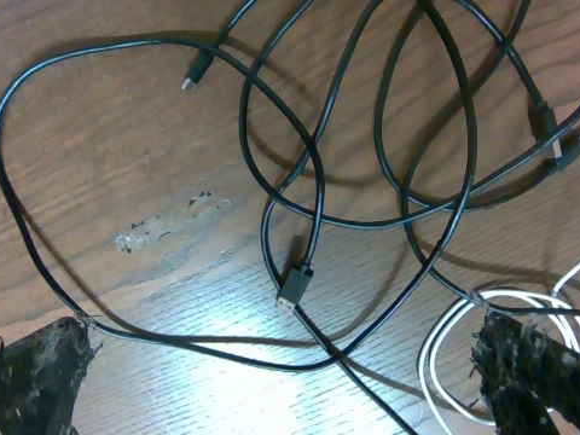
Query: fingertips to the black USB plug seen at (299, 276) under 0.3 m? Answer in JSON.
Result: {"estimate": true}
